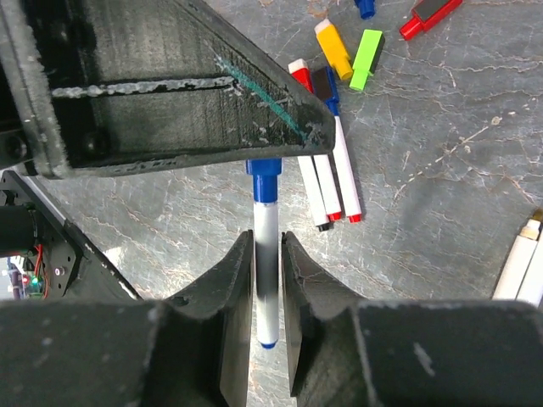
the yellow cap at pixel <328, 38> left or right of hand = right
the pen at pixel <521, 253> lateral displacement (cm) = right 13
fingertip distance (the blue cap at pixel <265, 170>) (cm) = 5
the pen at pixel <521, 253> depth from viewpoint (cm) = 17
